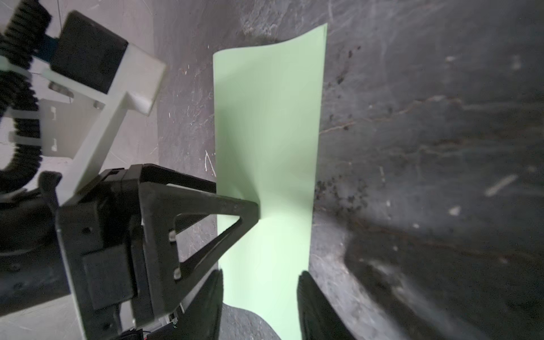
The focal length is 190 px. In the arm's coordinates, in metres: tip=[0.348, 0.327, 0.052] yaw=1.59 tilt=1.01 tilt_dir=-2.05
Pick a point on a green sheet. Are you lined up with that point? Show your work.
Green sheet: pixel (267, 79)
Going straight down, the gripper lands at: (309, 255)
Gap right in the picture: about -0.030 m
Gap up in the picture: about 0.107 m
Picture right, in the arm's axes = (cos(yaw), sin(yaw)) = (cos(1.59), sin(1.59)) = (-0.019, 1.000)
Picture up, in the arm's axes = (-sin(yaw), cos(yaw)) = (-1.000, -0.019)
Move = gap right * picture right + gap up * picture up = -0.030 * (-0.019, 1.000) + 0.107 * (-1.000, -0.019) = (-0.106, -0.032) m
Target = tip + move = (0.348, 0.327) + (-0.106, -0.032) = (0.242, 0.295) m
Length of the move = sqrt((-0.106)^2 + (-0.032)^2) = 0.111 m
Lined up (within 0.02 m)? 0.111 >= 0.02, so no
